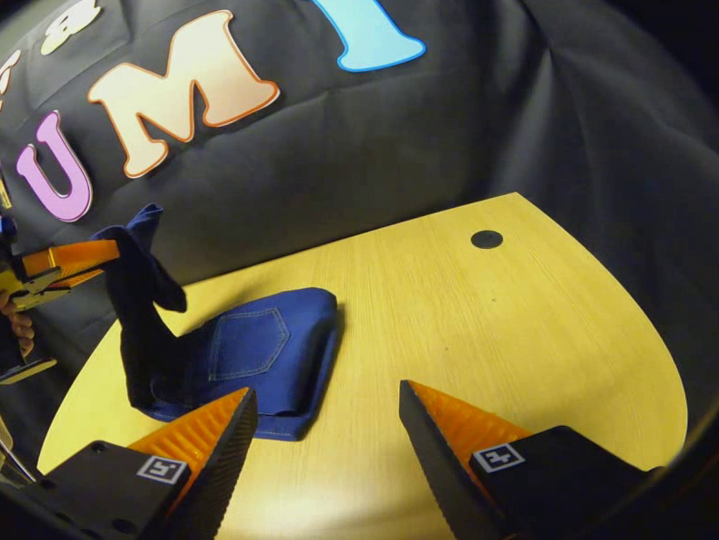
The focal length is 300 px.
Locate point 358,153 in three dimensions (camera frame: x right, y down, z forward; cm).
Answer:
(0.3, -24.4, 50.2)

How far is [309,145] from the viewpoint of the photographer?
0.490 meters

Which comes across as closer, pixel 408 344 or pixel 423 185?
pixel 408 344

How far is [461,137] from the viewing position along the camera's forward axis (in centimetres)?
48.0

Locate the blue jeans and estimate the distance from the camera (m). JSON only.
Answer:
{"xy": [255, 355], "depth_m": 0.348}

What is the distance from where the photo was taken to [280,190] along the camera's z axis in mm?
542

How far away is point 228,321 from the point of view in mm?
409

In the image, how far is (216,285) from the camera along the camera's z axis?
2.155ft

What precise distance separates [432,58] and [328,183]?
356 mm

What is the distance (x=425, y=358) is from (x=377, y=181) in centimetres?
37.7

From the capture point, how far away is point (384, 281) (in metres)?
0.478

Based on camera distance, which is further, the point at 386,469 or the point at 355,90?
the point at 355,90

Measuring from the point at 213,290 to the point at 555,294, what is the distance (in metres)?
0.694

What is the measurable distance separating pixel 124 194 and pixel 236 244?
31.9cm

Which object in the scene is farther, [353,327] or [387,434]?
[353,327]

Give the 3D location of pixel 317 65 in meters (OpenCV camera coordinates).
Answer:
(-0.060, -0.412, 0.392)

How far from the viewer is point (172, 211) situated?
0.541 metres

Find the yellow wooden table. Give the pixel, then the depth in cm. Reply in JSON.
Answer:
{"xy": [469, 341], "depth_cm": 32.9}

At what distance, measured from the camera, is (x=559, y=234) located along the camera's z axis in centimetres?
40.6
